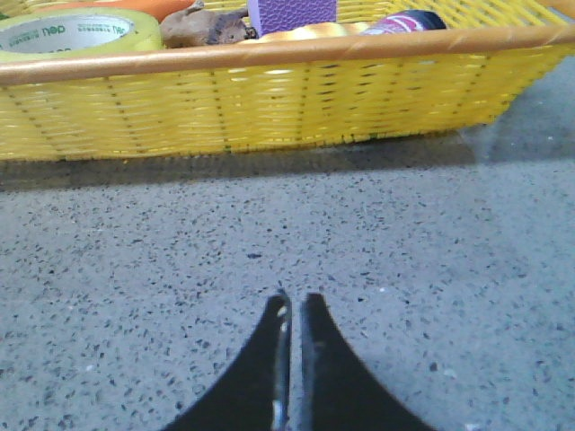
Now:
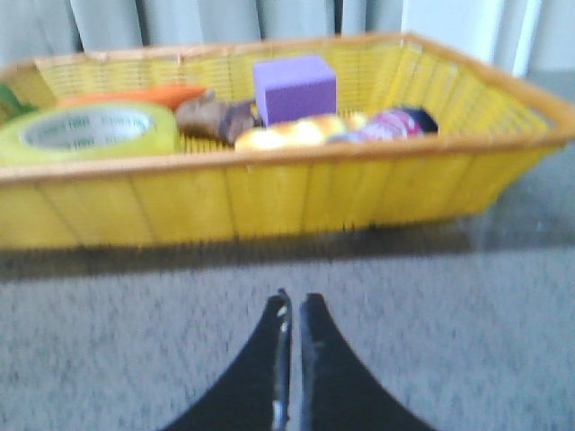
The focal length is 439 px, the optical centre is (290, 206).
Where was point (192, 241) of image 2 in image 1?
[181, 153]
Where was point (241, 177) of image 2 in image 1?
[230, 75]
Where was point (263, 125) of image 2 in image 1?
[256, 36]
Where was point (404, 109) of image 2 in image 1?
[411, 14]
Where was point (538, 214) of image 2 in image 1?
[548, 126]
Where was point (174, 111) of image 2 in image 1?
[159, 22]
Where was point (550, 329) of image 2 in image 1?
[558, 236]
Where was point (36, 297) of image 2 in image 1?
[16, 208]
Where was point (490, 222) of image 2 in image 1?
[497, 135]
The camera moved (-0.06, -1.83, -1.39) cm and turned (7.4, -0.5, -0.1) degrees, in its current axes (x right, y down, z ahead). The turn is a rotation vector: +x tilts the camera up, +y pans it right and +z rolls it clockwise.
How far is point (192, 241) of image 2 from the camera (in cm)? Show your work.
In image 1: (181, 153)
Lens distortion: small
With the camera's turn undone = (181, 153) rotated by (-7.4, 0.5, 0.1) degrees = (186, 210)
Disparity in y = 210 − 241 = -31 px
Pixels from centre = 210 − 206 = 4 px
Depth = (focal length × move down − pixels from centre × move ahead) ÷ disparity = (439 × (-1.83) − 4 × (-1.39)) ÷ (-31) = (-803.37 − (-5.56)) ÷ (-31) = -797.81 ÷ (-31) = 25.7 cm
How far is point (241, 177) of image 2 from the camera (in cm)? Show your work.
In image 1: (230, 75)
Lens distortion: small
With the camera's turn undone = (230, 75) rotated by (-7.4, 0.5, 0.1) degrees = (236, 135)
Disparity in y = 135 − 177 = -42 px
Pixels from centre = 135 − 206 = -71 px
Depth = (focal length × move down − pixels from centre × move ahead) ÷ disparity = (439 × (-1.83) − (-71) × (-1.39)) ÷ (-42) = (-803.37 − 98.69) ÷ (-42) = -902.06 ÷ (-42) = 21.5 cm
